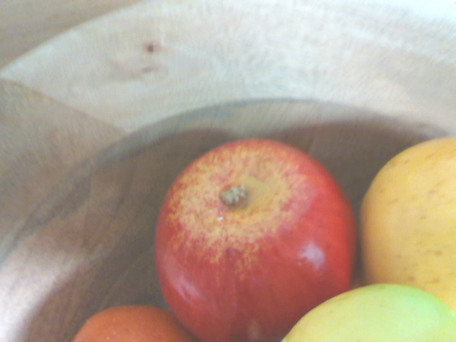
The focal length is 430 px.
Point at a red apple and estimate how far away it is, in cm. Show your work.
Location: (255, 235)
Endpoints: (166, 300), (334, 180)
Span in the image = sqrt((334 - 166)^2 + (300 - 180)^2) = 206 px
Real span: about 7.5 cm
Depth = focal length * real span / span in the image = 430 * 7.5 / 206 = 15.7 cm
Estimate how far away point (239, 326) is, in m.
0.14
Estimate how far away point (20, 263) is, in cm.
17.7
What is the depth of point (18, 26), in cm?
26.9
